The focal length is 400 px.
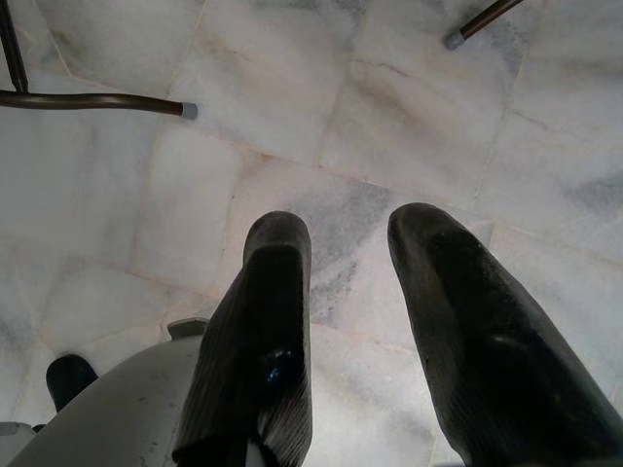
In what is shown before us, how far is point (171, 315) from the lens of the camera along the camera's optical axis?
64.0 cm

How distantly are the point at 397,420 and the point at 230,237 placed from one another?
403mm

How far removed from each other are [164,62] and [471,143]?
0.543 m

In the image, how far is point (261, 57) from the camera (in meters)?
0.673

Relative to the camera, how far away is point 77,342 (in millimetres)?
636

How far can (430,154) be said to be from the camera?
26.17 inches

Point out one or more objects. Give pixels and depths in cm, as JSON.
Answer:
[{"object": "pale marble floor", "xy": [293, 117], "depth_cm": 66.6}]

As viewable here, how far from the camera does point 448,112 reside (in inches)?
26.38

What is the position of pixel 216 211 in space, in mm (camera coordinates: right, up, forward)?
(-158, 31, 653)

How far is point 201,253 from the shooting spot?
0.648 metres

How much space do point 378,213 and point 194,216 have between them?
0.306 meters

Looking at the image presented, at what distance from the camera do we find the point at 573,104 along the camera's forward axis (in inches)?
26.61

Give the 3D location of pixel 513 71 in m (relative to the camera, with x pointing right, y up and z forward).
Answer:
(0.350, 0.276, 0.677)

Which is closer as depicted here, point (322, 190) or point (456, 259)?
point (456, 259)

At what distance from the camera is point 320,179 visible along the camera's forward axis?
0.658 metres

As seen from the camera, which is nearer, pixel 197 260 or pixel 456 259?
pixel 456 259

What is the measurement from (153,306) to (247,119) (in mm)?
349

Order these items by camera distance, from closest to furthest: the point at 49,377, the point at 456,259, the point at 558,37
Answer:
1. the point at 456,259
2. the point at 49,377
3. the point at 558,37
